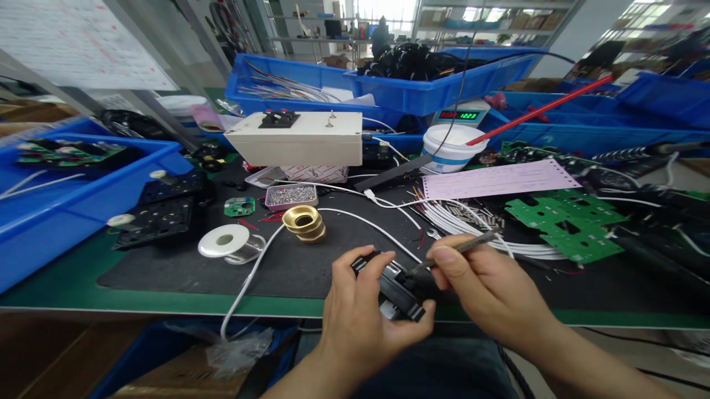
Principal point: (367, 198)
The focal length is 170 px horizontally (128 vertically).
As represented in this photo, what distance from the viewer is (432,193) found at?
36.6cm

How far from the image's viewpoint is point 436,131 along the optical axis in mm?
371

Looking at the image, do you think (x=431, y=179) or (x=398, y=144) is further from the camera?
(x=398, y=144)

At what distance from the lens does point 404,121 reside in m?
0.525

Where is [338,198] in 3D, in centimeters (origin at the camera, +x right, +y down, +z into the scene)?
(-6.0, 0.1, 35.4)

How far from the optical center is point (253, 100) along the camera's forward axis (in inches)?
14.43

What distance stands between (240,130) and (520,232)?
1.678ft

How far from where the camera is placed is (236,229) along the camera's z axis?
0.778 ft

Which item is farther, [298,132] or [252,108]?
[252,108]

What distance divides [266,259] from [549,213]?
18.94 inches

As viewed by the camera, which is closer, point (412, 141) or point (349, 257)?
point (349, 257)

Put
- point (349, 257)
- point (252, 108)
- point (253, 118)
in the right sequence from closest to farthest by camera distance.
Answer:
point (349, 257), point (253, 118), point (252, 108)

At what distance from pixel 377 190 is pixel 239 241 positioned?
0.267 metres

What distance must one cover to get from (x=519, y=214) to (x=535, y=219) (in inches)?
0.97

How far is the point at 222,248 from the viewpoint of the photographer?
0.738ft

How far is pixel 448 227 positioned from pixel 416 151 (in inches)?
11.78

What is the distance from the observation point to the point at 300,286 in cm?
23.6

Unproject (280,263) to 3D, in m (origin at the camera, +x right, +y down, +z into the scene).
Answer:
(-0.130, 0.128, 0.256)

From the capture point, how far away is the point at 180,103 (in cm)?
45.1

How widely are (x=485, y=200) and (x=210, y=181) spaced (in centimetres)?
58.1

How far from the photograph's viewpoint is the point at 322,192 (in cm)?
36.0

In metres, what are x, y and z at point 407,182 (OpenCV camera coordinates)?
(0.093, -0.050, 0.402)

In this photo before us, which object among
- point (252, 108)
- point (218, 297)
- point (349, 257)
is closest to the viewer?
point (349, 257)
